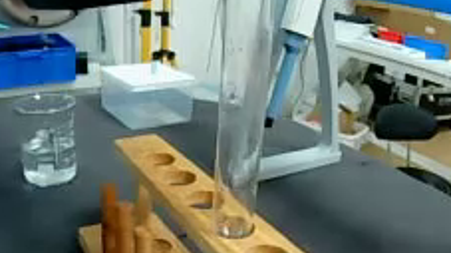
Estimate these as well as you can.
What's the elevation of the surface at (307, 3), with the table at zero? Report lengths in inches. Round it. It's 7 inches up.
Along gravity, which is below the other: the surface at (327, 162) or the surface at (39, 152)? The surface at (327, 162) is lower.
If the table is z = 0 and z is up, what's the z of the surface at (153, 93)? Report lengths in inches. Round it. Its height is 2 inches.
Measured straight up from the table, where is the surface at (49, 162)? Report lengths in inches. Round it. It's 1 inch up.
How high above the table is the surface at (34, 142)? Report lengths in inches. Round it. It's 2 inches up.
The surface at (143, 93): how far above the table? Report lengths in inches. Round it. It's 2 inches up.
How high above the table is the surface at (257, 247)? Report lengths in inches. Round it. Its height is 3 inches.
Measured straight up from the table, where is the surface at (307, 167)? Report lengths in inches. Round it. It's 0 inches up.
